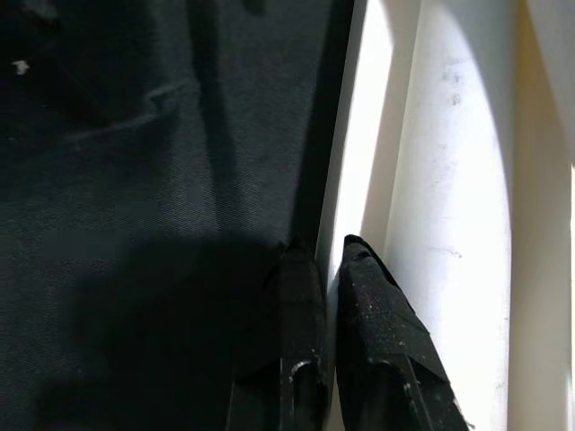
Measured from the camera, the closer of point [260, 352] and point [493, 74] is point [260, 352].
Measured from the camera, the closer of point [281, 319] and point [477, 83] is point [281, 319].
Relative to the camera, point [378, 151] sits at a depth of 104 mm.
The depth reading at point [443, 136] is 103 mm.
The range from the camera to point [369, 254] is 85 mm.
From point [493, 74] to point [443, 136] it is 24 mm.
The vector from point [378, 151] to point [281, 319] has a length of 59 mm.
